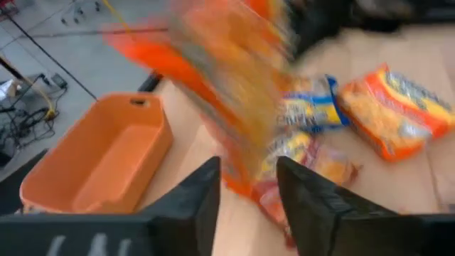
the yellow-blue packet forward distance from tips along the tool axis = 22.5 centimetres
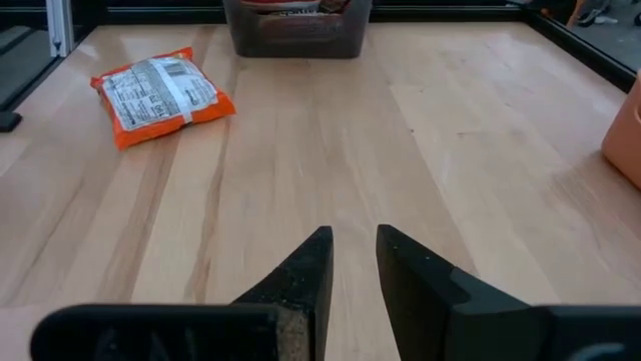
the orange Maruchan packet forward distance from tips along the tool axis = 22.4 centimetres
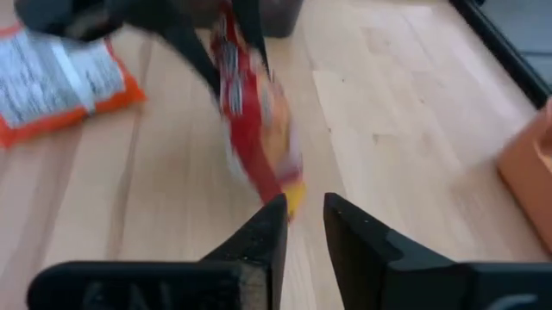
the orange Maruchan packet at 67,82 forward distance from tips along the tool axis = 14.4 centimetres
